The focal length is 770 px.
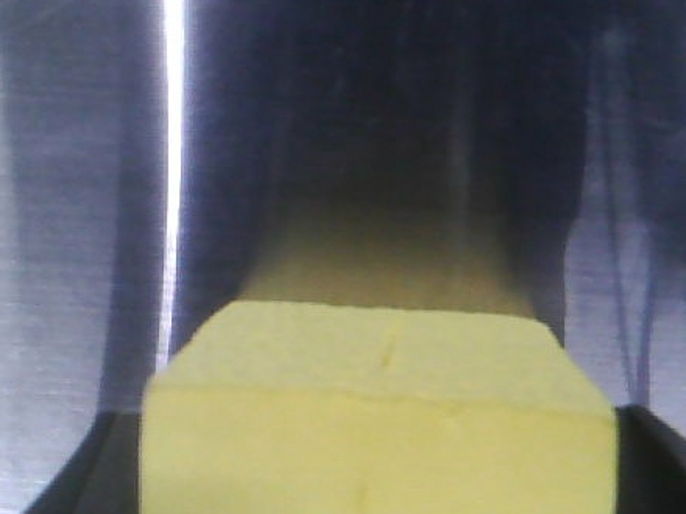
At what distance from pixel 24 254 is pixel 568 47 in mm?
105

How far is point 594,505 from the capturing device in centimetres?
8.0

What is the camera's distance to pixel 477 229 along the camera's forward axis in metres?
0.143

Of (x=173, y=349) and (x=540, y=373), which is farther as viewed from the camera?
(x=173, y=349)

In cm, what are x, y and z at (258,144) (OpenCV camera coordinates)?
(-1.5, -2.1, 14.1)

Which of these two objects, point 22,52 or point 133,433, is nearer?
point 133,433

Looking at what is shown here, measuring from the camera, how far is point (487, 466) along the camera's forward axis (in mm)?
80

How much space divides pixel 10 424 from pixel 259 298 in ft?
0.177

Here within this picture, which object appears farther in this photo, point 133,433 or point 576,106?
point 576,106

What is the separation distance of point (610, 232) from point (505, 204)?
0.065 feet

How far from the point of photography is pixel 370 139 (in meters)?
0.142

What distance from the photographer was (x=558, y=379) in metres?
0.091

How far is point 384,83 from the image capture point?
14.0cm

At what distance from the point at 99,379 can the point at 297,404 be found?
0.261ft

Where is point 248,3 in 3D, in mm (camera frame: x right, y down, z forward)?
(-16, -45, 136)

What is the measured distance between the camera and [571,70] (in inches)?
5.40

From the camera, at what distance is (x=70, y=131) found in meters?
0.140

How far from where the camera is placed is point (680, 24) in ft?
0.440

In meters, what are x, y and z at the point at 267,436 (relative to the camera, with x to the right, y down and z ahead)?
(-0.008, 0.019, 0.081)
